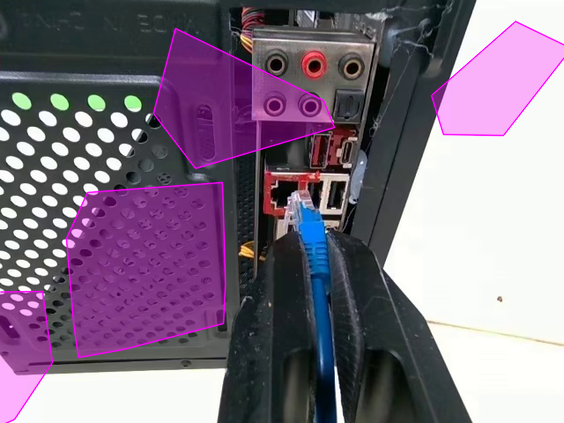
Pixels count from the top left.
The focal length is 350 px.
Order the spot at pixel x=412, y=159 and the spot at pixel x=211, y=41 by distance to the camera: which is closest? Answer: The spot at pixel x=211, y=41 is the nearer one.
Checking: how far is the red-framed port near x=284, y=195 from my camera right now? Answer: Around 13.4 centimetres.
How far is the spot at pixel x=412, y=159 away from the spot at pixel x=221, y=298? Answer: The distance is about 10.5 centimetres.
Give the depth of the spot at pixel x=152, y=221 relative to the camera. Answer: Around 13.3 centimetres.
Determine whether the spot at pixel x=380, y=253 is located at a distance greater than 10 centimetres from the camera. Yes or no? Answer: yes
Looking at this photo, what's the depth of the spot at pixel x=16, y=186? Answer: Its depth is about 11.9 centimetres.
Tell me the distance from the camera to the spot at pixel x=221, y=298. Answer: Depth: 16.5 centimetres.
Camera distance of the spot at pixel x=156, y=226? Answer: Maybe 13.5 centimetres.
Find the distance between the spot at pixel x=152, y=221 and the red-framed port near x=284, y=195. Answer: 5.2 centimetres or so.
